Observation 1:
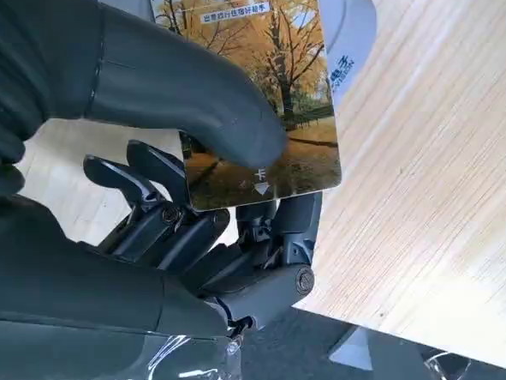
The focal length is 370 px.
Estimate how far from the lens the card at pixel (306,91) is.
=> 11.4 cm.
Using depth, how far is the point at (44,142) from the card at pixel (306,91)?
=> 12.7 cm.
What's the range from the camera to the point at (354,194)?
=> 21.5 cm.
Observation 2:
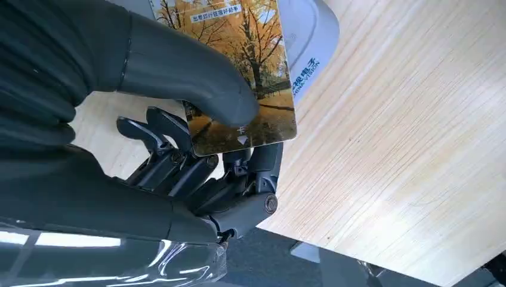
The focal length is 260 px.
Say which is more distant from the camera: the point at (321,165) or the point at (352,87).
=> The point at (321,165).
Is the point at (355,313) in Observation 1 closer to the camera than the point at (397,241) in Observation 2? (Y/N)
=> Y.
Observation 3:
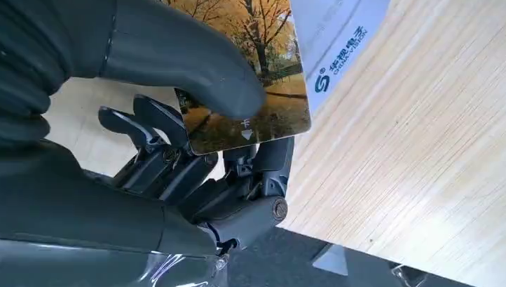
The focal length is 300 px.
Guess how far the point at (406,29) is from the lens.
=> 16.6 cm.
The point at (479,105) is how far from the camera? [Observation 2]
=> 21.6 cm.
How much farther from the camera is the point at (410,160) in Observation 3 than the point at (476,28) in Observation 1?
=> 5.1 cm.
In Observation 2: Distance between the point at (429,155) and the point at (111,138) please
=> 26.9 cm.
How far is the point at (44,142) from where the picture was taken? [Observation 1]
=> 17.5 cm.
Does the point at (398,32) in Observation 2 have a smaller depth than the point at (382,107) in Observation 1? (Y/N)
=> Y.
